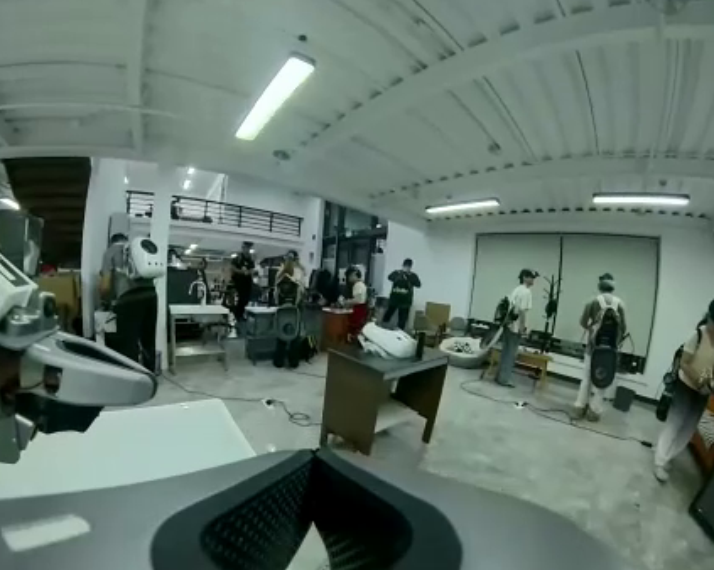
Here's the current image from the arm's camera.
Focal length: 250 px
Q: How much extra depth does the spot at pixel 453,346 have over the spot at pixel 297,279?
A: Roughly 1.40 meters
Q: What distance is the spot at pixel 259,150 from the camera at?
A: Roughly 3.01 meters
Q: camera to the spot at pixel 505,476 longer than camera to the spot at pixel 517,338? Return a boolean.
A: False
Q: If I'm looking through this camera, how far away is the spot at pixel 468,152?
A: Roughly 2.84 meters
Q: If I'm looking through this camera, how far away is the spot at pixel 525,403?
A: Roughly 2.64 meters
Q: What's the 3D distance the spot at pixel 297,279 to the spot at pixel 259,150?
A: Roughly 1.77 meters
